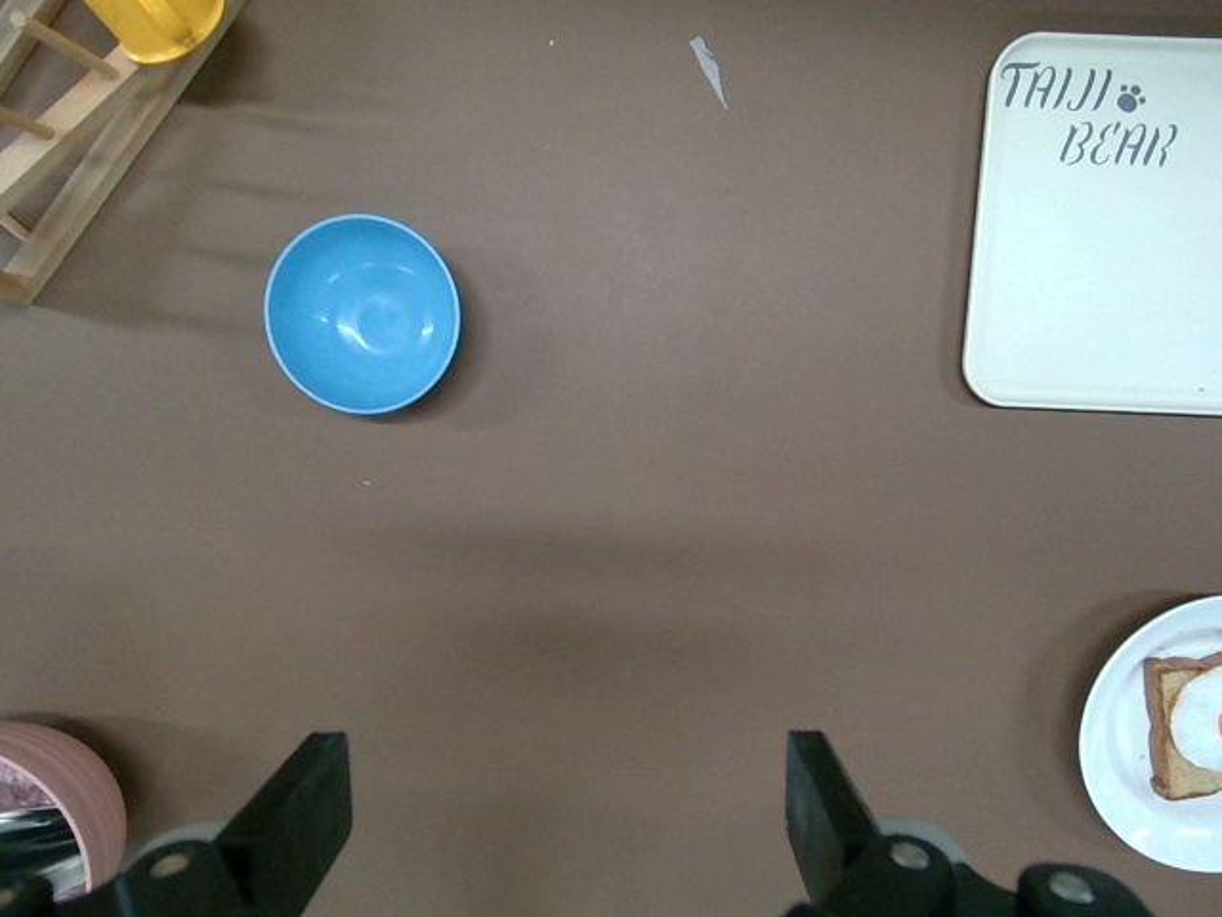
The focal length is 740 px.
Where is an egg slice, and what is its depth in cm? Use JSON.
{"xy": [1190, 715], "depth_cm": 55.8}
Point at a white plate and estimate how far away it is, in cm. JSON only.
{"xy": [1173, 831], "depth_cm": 57.7}
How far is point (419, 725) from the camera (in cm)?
59.1
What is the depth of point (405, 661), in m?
0.58
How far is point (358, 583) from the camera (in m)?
0.58
